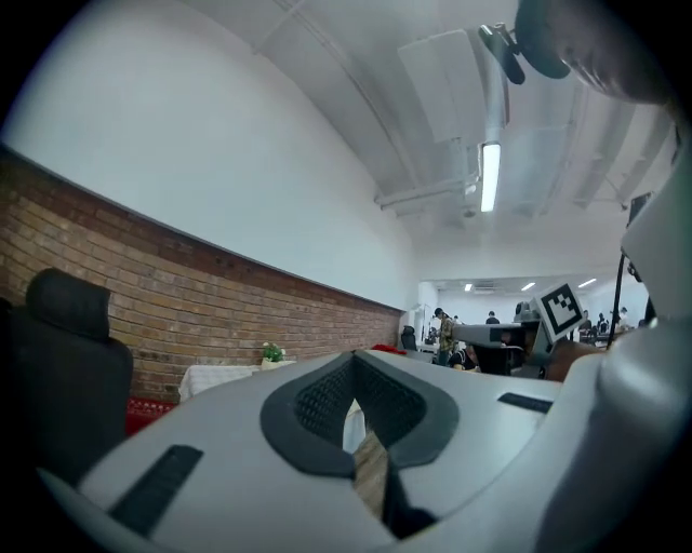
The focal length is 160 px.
Q1. What is the distance between the table at x=213, y=378 and the spot at pixel x=241, y=244, measured point to point in metres? Round it. Reply in plain English.
A1. In the real scene, the table at x=213, y=378 and the spot at pixel x=241, y=244 are separated by 0.72 metres, point to point.

Q2. Depth reading at the table at x=213, y=378 in metres? Round it. Reply in plain English.
A2. By my estimate, the table at x=213, y=378 is 0.60 metres from the camera.

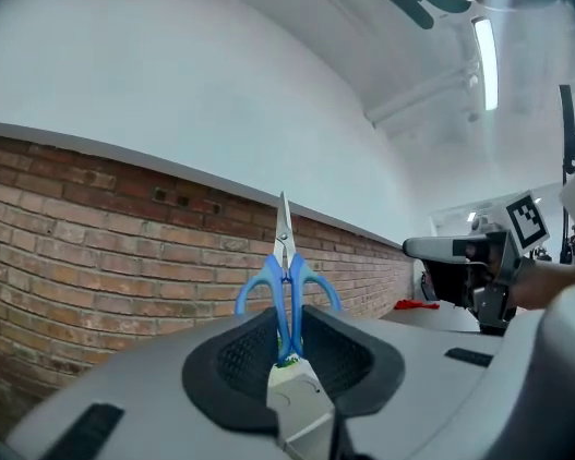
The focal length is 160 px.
Q3. What is the distance between the spot at pixel x=218, y=298 and the scissors at x=286, y=275, measured point to point in metres? Round it. Reply in plain English.
A3. In the real scene, the spot at pixel x=218, y=298 and the scissors at x=286, y=275 are separated by 0.49 metres, point to point.

Q4. Depth reading at the spot at pixel x=168, y=159 in metres? Round it. Reply in plain English.
A4. By my estimate, the spot at pixel x=168, y=159 is 0.36 metres from the camera.

